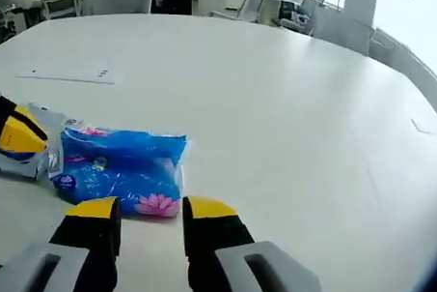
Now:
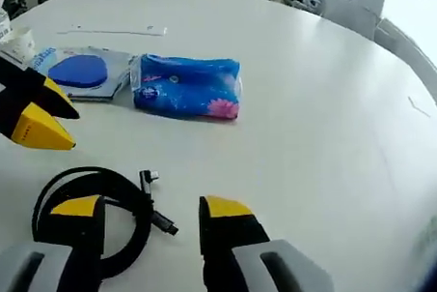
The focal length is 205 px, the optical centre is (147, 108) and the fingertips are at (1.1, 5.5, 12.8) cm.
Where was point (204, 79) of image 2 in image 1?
[136, 164]
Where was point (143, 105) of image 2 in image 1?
[64, 196]
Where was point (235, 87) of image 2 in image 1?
[176, 172]
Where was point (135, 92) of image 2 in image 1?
[53, 180]
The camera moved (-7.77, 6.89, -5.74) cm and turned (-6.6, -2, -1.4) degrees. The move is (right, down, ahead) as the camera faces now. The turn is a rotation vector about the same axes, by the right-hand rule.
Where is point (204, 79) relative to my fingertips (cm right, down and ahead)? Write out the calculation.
Same point in image 1: (136, 164)
Lens distortion: small
With the camera's turn undone = (136, 164) rotated by (6.6, 2, 1.4) degrees = (142, 139)
Shift in x = 142 - 204 = -62 px
Pixels from centre = 142 - 147 = -5 px
Depth = (focal length * move right - pixels from centre * move ahead) / shift = (205 * (-7.77) - (-5) * (-5.74)) / (-62) = (-1592.85 - 28.7) / (-62) = -1621.55 / (-62) = 26.2 cm
Right of the camera = (x - centre x) * depth / focal length = (204 - 147) * 26.2 / 205 = 7.3 cm
Down from the camera = (y - centre y) * depth / focal length = (79 - 108) * 26.2 / 205 = -3.7 cm
From the fingertips = (right, down, depth) - fingertips = (7.3, -3.7, 26.2) - (1.1, 5.5, 12.8) = (6.2, -9.2, 13.4) cm
Between the fingers? no
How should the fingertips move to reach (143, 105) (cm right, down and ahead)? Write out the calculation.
Same point in image 1: (64, 196)
Lens distortion: too large to triangulate
Estimated depth: about 26.3 cm
Right of the camera = (x - centre x) * depth / focal length = (143 - 147) * 26.3 / 205 = -0.5 cm
Down from the camera = (y - centre y) * depth / focal length = (105 - 108) * 26.3 / 205 = -0.4 cm
From the fingertips = (right, down, depth) - fingertips = (-0.5, -0.4, 26.3) - (1.1, 5.5, 12.8) = (-1.6, -5.9, 13.5) cm
Between the fingers? no
